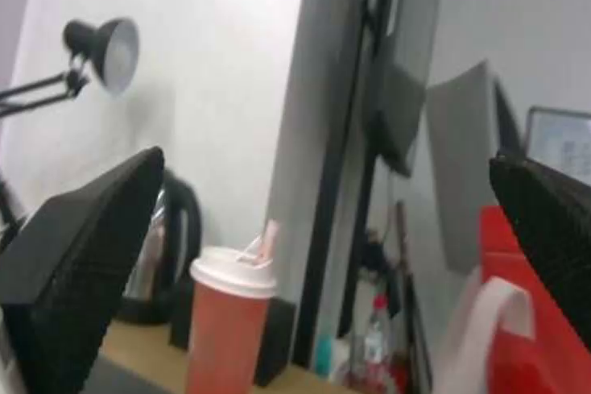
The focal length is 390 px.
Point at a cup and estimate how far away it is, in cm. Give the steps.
Pixel: (234, 282)
Opposite edges: (190, 331), (262, 334)
Size in pixels = √((262 − 190)² + (334 − 331)²) = 72 px
True size ≈ 7.0 cm
Distance = focal length × true size ÷ size in pixels = 390 × 7.0 ÷ 72 = 37.9 cm
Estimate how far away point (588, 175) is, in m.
2.027
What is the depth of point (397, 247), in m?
2.592
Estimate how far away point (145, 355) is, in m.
0.659
